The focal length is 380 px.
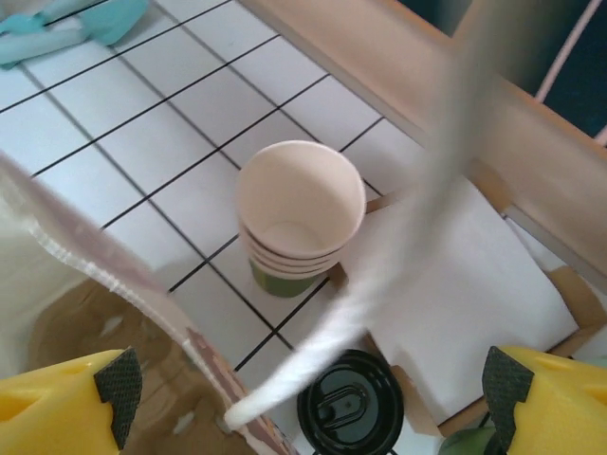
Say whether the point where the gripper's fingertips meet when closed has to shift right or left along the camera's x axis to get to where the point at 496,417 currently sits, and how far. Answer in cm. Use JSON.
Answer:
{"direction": "right", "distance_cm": 4.4}

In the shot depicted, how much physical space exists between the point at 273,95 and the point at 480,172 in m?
0.273

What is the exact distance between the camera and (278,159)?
272 mm

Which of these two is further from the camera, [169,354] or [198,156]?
[198,156]

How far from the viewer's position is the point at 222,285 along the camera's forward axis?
37.5 centimetres

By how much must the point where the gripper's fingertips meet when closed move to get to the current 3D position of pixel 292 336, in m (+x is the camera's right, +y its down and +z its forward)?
(-0.012, 0.067, 0.269)

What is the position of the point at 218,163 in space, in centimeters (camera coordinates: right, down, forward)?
(-9.8, -7.9, 43.5)

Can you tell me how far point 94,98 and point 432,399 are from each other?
497 mm

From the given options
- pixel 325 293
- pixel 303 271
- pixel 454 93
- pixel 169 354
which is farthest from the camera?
pixel 454 93

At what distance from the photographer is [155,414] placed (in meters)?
0.307

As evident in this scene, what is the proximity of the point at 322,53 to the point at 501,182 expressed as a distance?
305 mm

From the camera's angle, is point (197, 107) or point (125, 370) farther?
point (197, 107)

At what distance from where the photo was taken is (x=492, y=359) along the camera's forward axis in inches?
3.53

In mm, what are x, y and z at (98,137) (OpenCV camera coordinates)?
(-237, -108, 430)

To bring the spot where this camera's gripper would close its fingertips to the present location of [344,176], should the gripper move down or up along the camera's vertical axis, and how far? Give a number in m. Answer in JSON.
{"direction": "up", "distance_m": 0.074}

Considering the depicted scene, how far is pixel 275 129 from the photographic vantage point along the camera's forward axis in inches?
18.39

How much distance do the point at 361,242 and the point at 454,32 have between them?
252mm

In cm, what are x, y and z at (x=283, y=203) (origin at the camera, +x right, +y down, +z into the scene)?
(-1.8, -2.5, 32.8)

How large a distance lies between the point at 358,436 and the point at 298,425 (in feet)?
0.176

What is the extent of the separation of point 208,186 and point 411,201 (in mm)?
224

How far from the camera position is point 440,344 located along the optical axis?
1.140ft

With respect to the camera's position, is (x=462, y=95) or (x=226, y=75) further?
(x=226, y=75)

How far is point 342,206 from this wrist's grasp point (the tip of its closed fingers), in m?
0.194

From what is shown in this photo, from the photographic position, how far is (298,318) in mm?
370

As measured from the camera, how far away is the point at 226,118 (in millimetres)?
464

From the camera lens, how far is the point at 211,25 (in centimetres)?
53.3

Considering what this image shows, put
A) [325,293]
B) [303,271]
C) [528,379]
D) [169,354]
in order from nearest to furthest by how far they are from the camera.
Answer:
1. [528,379]
2. [303,271]
3. [169,354]
4. [325,293]
